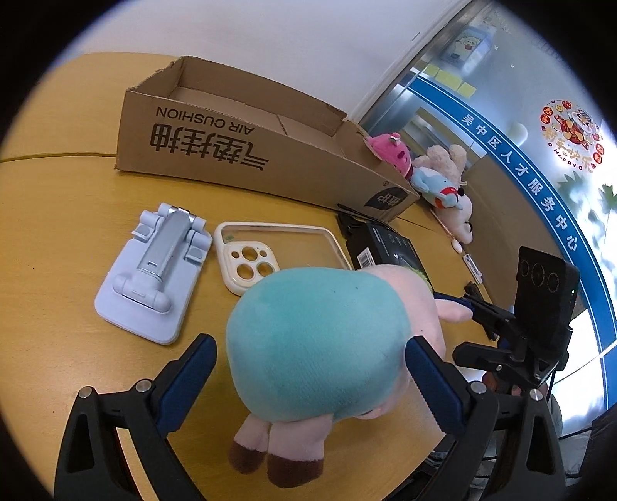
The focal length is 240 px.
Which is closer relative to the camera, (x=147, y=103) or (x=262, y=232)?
(x=147, y=103)

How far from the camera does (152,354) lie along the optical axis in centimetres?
12.0

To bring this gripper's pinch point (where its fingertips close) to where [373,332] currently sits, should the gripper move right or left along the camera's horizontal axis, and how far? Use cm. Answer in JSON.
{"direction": "right", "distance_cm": 2.9}

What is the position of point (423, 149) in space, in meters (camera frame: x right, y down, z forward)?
(0.502, -0.524, 0.873)

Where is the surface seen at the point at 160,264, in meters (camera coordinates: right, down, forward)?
(-0.100, -0.002, 0.137)

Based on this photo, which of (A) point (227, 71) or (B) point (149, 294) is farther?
(A) point (227, 71)

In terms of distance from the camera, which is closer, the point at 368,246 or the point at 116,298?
the point at 116,298

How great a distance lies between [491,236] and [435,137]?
0.495 metres

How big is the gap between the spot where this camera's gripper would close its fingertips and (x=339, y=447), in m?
0.111

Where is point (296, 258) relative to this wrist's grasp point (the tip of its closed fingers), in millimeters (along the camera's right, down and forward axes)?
(-14, -43, 112)

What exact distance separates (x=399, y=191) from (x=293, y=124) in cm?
31.0

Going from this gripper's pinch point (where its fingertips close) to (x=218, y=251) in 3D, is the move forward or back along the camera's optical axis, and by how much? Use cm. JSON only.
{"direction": "forward", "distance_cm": 5.3}

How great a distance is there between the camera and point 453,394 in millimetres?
63

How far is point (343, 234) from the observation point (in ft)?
1.051

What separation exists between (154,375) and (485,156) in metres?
1.050

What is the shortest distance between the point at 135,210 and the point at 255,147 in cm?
13.2

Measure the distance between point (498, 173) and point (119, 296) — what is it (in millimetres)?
1017

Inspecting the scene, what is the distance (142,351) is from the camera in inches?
4.58

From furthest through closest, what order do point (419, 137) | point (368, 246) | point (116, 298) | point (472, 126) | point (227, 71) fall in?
point (419, 137) → point (472, 126) → point (227, 71) → point (368, 246) → point (116, 298)

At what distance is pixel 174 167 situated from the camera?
0.645ft

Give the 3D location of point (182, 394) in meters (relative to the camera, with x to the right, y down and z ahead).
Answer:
(-0.049, 0.049, 0.072)

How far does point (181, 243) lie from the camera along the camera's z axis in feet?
0.530

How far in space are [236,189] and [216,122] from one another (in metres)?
0.089

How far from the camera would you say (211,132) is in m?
0.181

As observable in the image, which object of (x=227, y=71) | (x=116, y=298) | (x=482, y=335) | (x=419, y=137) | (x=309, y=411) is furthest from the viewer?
(x=419, y=137)

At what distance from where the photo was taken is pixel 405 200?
36.6 centimetres

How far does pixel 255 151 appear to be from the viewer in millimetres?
217
